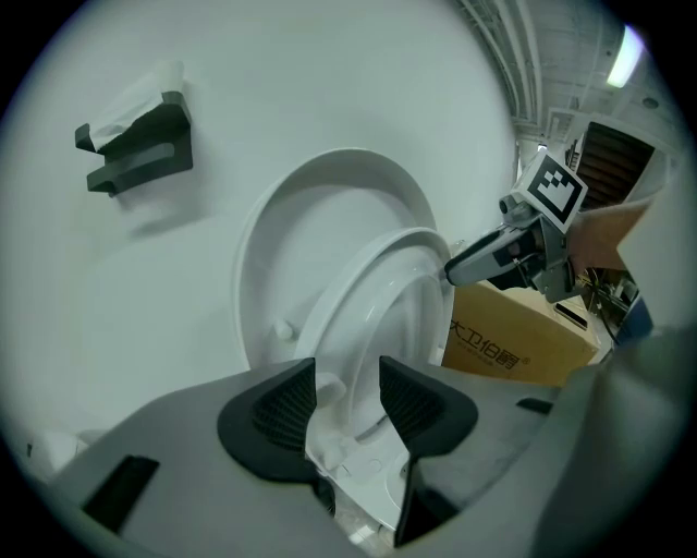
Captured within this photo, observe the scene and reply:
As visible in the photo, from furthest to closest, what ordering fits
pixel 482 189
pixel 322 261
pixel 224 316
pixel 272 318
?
pixel 482 189 > pixel 224 316 > pixel 322 261 > pixel 272 318

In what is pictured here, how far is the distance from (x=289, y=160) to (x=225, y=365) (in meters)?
0.518

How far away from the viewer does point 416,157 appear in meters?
0.459

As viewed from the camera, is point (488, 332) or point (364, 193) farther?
point (488, 332)

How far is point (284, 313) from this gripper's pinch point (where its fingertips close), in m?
0.092

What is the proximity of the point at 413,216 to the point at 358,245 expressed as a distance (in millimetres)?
132

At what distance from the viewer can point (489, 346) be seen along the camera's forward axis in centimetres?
53.1

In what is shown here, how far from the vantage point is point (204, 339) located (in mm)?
297

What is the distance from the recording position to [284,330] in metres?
0.159

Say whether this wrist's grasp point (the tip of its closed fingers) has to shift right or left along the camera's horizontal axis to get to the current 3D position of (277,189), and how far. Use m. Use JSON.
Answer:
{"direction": "left", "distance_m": 0.060}

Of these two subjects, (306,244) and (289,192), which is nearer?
(289,192)

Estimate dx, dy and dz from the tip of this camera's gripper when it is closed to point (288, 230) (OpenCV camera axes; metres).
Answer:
(-0.065, -0.100, 0.038)

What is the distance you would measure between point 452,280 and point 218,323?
0.476 m

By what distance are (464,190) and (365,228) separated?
3.086ft

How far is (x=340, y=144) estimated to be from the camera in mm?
312

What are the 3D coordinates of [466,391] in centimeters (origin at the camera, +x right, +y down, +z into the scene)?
(4.4, 4.2, 4.6)

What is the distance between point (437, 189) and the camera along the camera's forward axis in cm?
59.6

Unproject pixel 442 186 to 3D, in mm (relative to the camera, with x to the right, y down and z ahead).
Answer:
(420, -410, 613)

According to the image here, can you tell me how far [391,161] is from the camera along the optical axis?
0.579 feet

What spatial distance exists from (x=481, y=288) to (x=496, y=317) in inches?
5.09

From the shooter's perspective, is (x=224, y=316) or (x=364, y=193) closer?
(x=364, y=193)

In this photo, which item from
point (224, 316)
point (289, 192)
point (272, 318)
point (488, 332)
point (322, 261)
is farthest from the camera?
point (488, 332)

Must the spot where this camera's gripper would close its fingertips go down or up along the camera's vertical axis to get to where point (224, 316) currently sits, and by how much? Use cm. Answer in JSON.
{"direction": "down", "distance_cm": 3.0}

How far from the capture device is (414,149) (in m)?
0.439

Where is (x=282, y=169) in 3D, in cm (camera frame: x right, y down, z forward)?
(-12.7, -21.4, 27.3)

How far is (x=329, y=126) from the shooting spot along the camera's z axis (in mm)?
280

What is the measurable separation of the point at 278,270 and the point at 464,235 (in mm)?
1216
